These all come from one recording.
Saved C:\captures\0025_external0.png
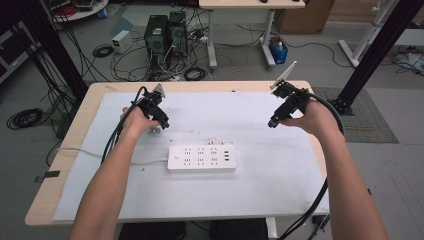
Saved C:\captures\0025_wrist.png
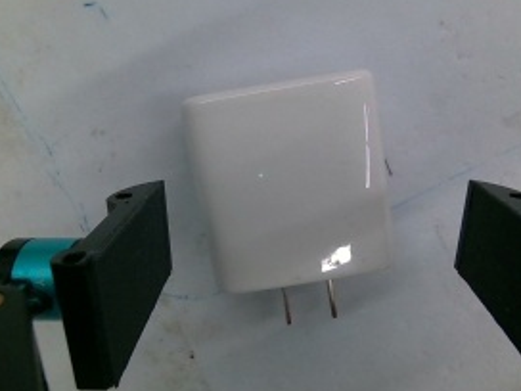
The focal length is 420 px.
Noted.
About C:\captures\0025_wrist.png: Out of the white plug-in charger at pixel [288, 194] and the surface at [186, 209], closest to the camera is the white plug-in charger at pixel [288, 194].
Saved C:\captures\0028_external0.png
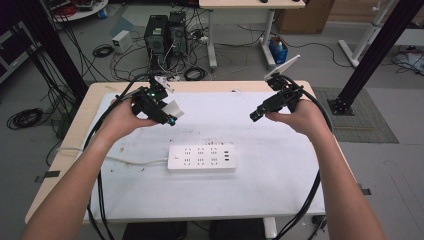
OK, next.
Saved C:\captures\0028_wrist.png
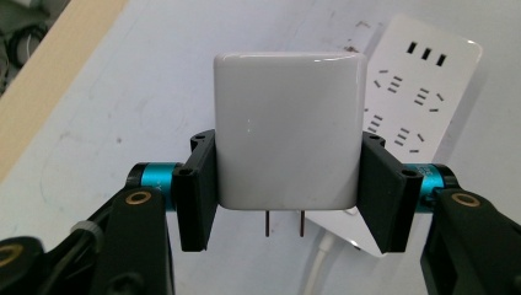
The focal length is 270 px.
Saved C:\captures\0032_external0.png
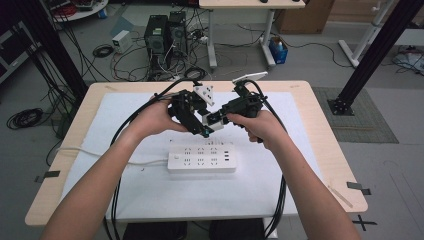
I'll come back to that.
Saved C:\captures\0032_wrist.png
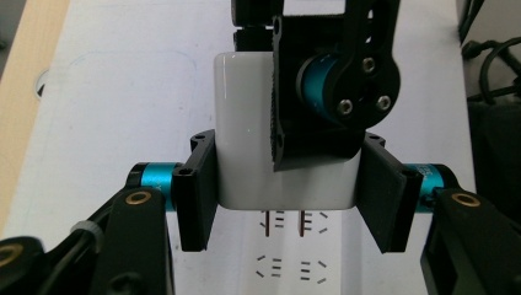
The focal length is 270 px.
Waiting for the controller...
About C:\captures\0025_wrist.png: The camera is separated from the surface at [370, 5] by twelve centimetres.
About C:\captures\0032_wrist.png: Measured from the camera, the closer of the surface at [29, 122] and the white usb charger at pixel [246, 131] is the white usb charger at pixel [246, 131].
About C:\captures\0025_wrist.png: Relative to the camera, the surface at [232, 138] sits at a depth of ten centimetres.
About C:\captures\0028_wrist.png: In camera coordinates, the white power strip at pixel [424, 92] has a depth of twenty-four centimetres.
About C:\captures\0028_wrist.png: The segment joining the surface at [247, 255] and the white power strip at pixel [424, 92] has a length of twenty-two centimetres.
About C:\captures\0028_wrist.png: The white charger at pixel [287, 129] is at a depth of nine centimetres.
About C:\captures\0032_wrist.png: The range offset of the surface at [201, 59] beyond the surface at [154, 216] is twenty-six centimetres.
